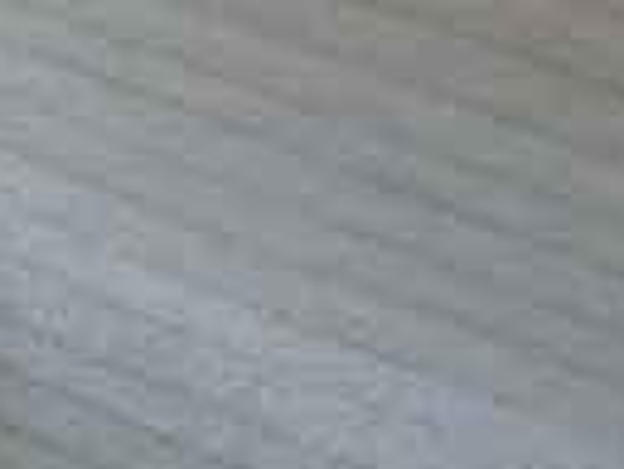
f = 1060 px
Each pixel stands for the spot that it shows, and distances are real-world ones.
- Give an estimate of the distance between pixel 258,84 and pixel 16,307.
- The distance is about 1.3 in.
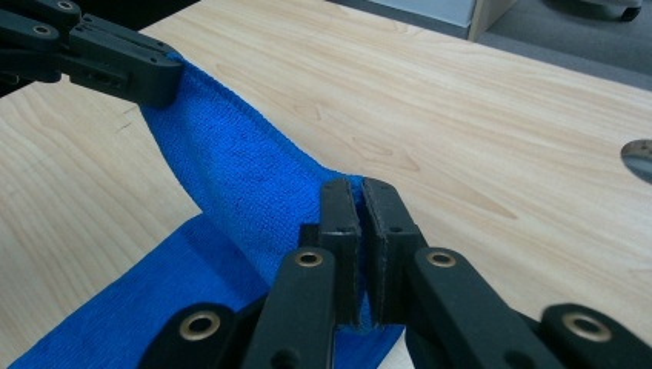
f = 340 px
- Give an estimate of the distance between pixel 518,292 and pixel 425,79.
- The distance is about 8.2 in.
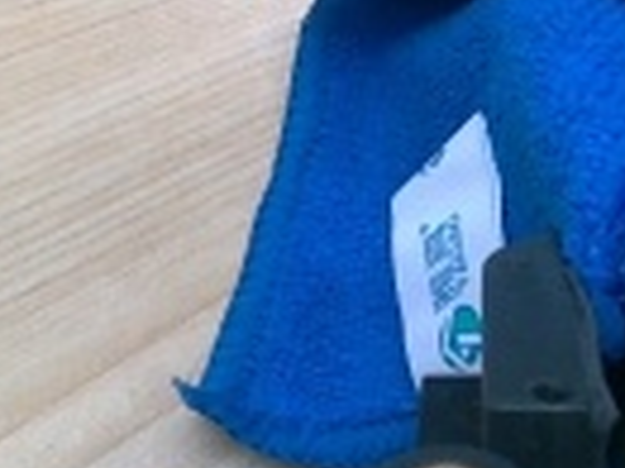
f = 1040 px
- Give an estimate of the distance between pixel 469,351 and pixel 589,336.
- The distance is about 1.1 in.
